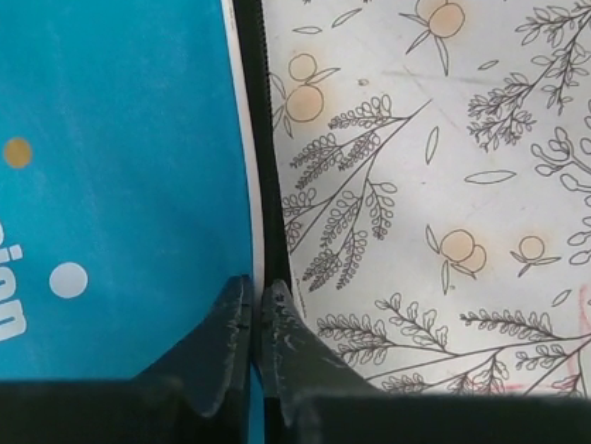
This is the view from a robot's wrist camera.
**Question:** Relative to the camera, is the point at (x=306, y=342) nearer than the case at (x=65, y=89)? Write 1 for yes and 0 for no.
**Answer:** 1

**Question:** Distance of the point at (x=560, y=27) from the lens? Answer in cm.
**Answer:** Depth: 16.1 centimeters.

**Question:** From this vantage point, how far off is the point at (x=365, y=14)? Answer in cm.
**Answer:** The point at (x=365, y=14) sits about 16.4 centimeters away.

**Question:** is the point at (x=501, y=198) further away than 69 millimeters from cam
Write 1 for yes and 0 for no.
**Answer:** 1

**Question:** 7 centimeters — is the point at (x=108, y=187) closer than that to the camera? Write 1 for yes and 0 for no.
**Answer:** 0

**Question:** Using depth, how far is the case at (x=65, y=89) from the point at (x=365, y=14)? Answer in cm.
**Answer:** They're about 9.1 centimeters apart.

